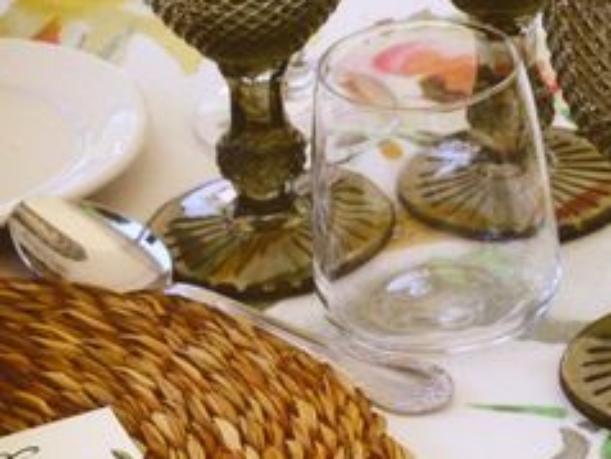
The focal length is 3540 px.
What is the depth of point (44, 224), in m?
1.132
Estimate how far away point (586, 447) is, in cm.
107.9
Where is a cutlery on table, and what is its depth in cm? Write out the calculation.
Pixel: (150, 267)
Edges: (11, 211), (447, 401)
Span in the image = √((447 − 11)² + (401 − 211)²) = 476 px
Physical span ≈ 15.1 cm
Depth = focal length × physical span ÷ span in the image = 3540 × 15.1 ÷ 476 = 112.3 cm
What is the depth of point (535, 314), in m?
1.131
